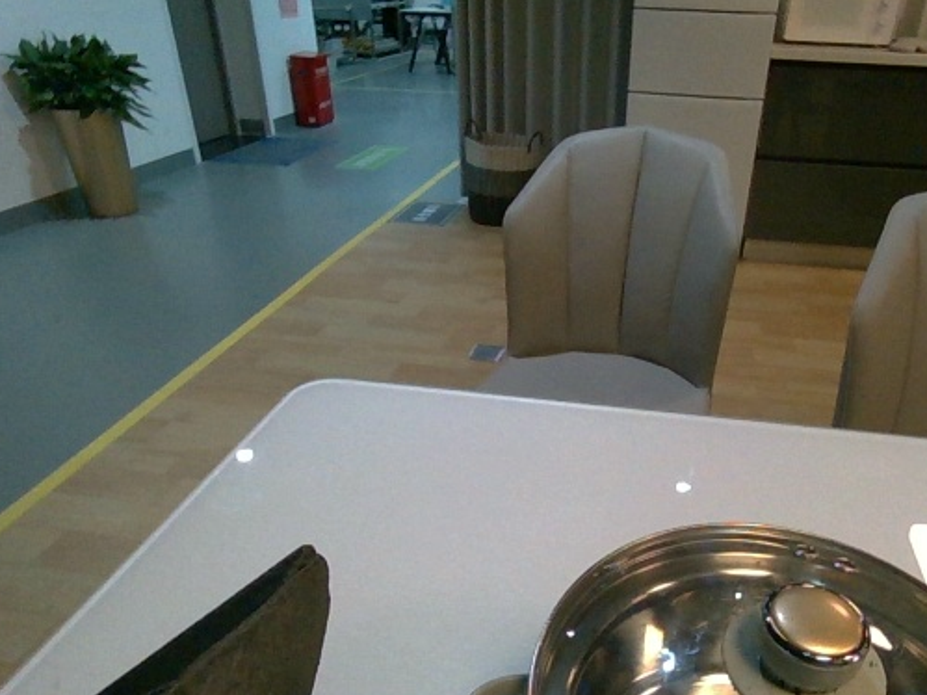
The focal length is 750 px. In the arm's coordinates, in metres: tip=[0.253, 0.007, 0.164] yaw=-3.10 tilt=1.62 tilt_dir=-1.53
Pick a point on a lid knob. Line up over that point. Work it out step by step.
Lid knob: pixel (816, 632)
Going straight down, the gripper lands: below the picture
Offset right in the picture ≈ 0.098 m
Offset up in the picture ≈ 0.148 m
Picture right, in the arm's axes = (cos(yaw), sin(yaw)) = (cos(-3.10), sin(-3.10)) = (-0.999, -0.042)
Picture up, in the arm's axes = (-sin(yaw), cos(yaw)) = (0.042, -0.999)
Move = offset right × picture right + offset up × picture up = 0.098 × (-0.999, -0.042) + 0.148 × (0.042, -0.999) = (-0.092, -0.152) m
Target = tip + move = (0.253, 0.007) + (-0.092, -0.152) = (0.161, -0.145) m
Distance to move = √((-0.092)² + (-0.152)²) = 0.178 m
Lined up before the move (within 0.02 m)? 0.178 ≥ 0.02, so no
